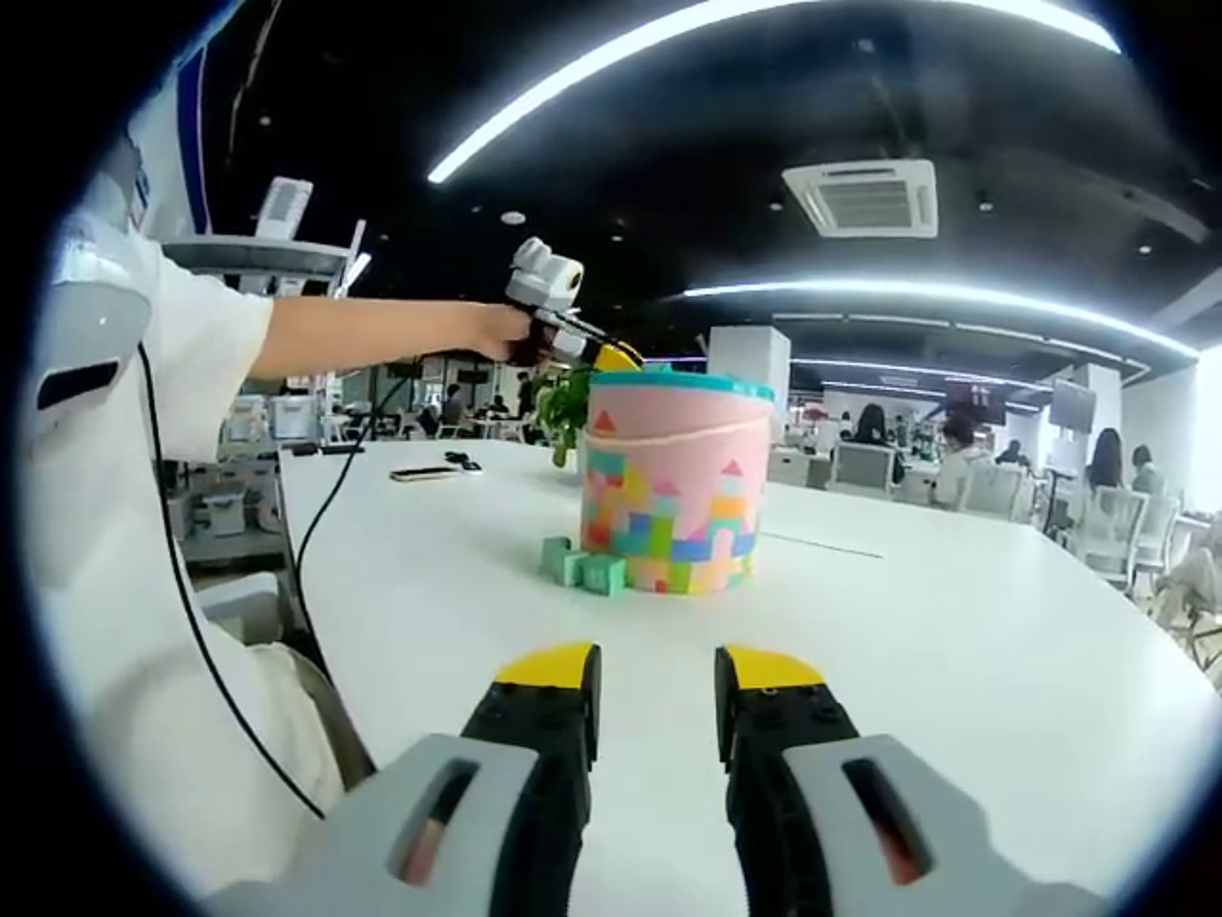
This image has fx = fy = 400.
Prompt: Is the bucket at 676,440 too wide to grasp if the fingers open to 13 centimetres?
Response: yes

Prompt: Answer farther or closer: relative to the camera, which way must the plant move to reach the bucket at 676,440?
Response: closer

